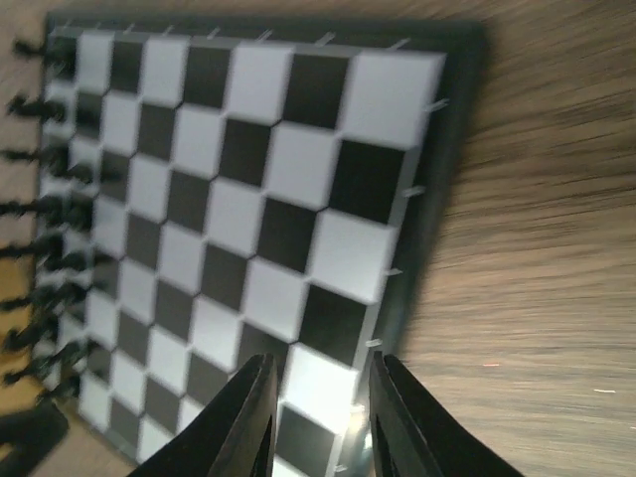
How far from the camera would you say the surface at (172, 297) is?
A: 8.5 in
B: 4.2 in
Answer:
A
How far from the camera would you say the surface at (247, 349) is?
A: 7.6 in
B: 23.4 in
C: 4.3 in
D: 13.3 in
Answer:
A
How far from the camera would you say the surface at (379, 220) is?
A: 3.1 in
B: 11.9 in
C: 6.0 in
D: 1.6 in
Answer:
C
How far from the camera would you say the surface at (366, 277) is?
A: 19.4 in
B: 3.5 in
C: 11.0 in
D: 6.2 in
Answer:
D
